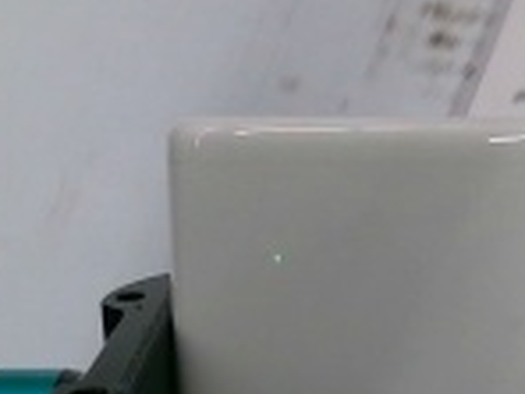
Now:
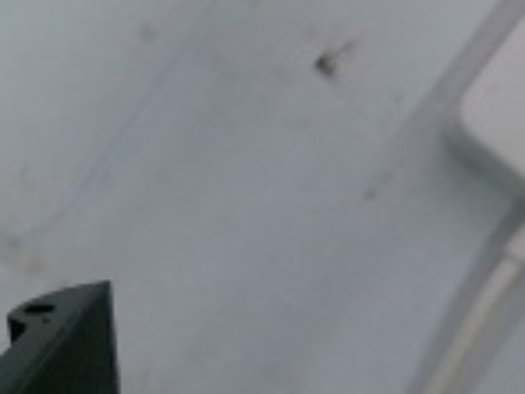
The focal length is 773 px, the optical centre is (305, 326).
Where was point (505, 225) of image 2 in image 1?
out of view
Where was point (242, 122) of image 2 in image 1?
out of view
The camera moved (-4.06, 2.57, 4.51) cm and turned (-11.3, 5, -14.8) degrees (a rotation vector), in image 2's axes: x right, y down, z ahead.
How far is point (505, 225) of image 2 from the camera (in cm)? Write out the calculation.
In image 1: out of view, so can't triangulate
Depth by eye ≈ 24.5 cm
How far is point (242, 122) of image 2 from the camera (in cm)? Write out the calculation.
In image 1: out of view, so can't triangulate
Depth by eye ≈ 24.6 cm
